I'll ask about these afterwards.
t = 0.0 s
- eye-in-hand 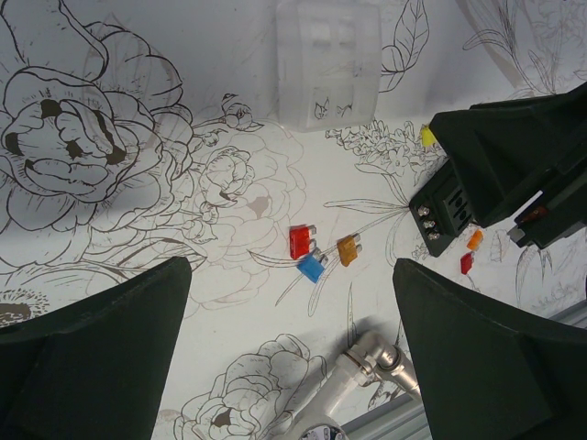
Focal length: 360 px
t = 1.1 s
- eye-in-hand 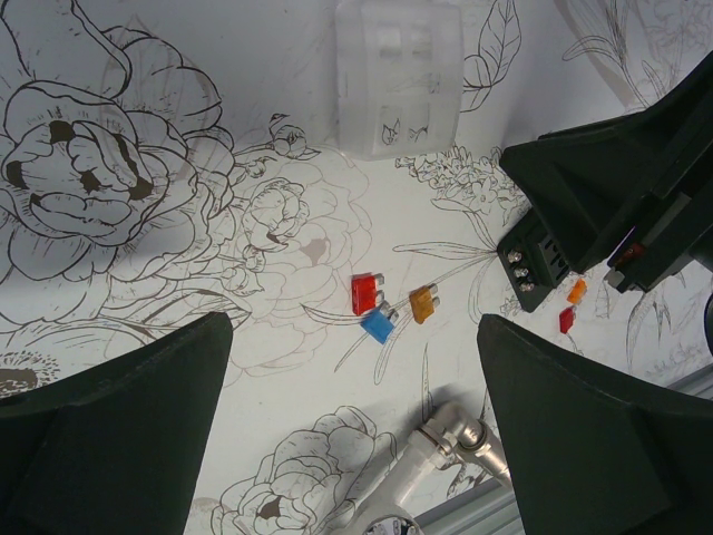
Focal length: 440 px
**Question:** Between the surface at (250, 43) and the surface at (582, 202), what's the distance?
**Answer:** 6.3 in

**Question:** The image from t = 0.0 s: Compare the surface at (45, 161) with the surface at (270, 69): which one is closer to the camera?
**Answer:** The surface at (45, 161)

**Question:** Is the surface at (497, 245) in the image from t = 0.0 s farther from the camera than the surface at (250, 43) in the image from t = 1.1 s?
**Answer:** Yes

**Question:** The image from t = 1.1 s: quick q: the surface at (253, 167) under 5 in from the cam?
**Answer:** No

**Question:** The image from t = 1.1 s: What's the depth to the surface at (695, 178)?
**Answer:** 6.3 in

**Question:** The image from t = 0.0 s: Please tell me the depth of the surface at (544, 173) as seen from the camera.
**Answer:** 6.5 in

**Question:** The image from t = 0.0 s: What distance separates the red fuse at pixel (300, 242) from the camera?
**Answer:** 8.8 in

